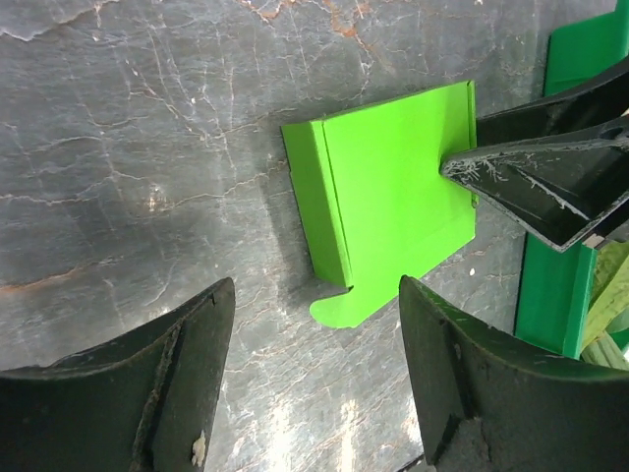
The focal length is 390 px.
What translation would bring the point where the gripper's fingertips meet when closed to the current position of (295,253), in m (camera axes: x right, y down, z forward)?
(-0.010, -0.011, 0.048)

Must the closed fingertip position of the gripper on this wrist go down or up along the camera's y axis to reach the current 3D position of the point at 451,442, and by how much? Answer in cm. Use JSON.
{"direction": "down", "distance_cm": 2.9}

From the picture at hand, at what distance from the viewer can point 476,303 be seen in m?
0.34

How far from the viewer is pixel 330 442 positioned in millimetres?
237

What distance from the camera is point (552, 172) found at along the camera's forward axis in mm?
202

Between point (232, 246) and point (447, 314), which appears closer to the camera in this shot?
point (447, 314)

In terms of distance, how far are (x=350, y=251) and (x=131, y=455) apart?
0.13 m

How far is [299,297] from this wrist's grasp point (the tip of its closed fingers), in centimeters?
5.6

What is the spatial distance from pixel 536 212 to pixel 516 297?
7.99 inches

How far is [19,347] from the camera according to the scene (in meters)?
0.13

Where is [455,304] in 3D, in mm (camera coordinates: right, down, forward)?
(109, 54, 310)

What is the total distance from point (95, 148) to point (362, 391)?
205 mm

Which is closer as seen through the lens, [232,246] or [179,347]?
[179,347]

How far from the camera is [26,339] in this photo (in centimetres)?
12.8

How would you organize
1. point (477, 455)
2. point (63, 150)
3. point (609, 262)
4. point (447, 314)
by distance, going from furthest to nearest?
1. point (609, 262)
2. point (63, 150)
3. point (447, 314)
4. point (477, 455)

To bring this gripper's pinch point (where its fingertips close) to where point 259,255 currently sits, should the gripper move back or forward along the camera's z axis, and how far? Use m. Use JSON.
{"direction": "forward", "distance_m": 0.034}

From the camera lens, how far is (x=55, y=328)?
133 mm

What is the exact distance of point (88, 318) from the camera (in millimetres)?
139

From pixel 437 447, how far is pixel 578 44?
0.37 metres

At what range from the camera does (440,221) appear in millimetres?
235

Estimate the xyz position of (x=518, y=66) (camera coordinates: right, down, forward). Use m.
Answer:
(0.165, -0.142, 0.318)

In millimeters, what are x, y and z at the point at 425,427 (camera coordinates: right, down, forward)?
(31, 56, 114)

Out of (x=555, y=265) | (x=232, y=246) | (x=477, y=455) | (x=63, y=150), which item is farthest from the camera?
(x=555, y=265)

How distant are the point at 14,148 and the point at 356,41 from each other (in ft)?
0.52

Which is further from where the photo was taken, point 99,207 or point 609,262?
point 609,262

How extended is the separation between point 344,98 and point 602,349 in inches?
15.46

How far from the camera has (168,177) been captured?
0.493 feet
